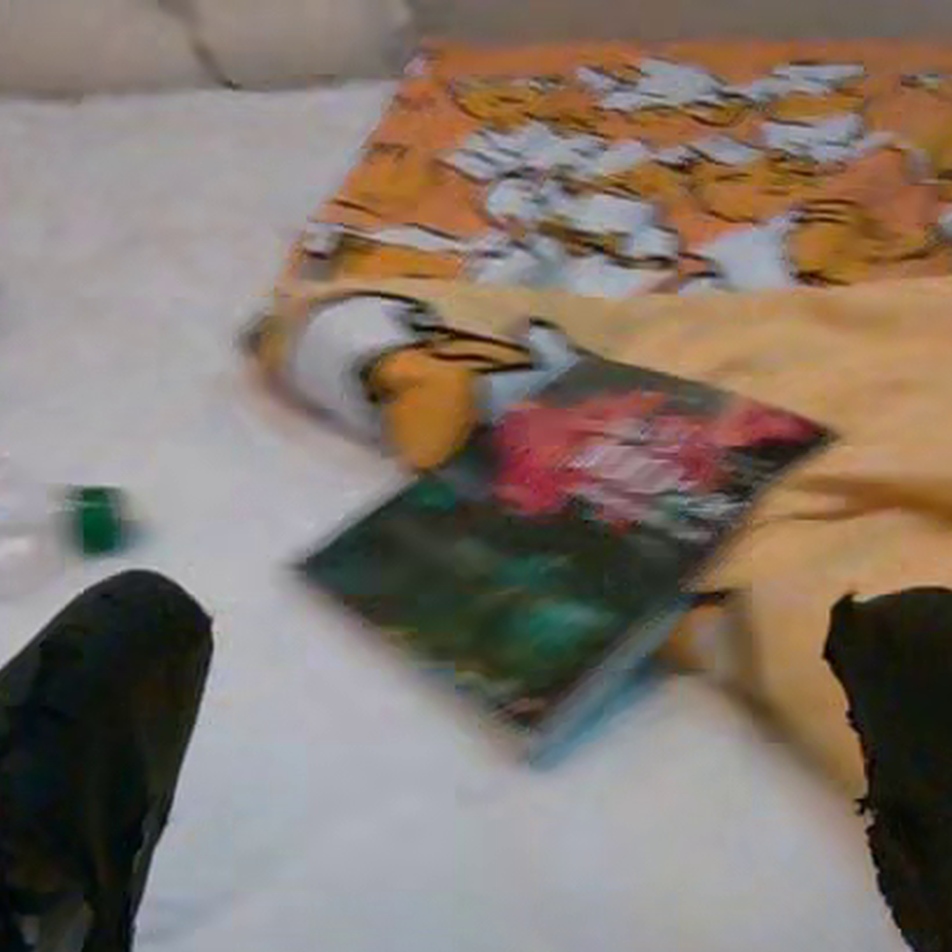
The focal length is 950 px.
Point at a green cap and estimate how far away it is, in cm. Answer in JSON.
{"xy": [96, 509], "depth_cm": 40.3}
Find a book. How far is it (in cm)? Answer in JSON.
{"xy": [530, 570], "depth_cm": 35.5}
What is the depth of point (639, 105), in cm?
94.8
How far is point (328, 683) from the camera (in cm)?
35.0
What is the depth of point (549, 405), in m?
0.431
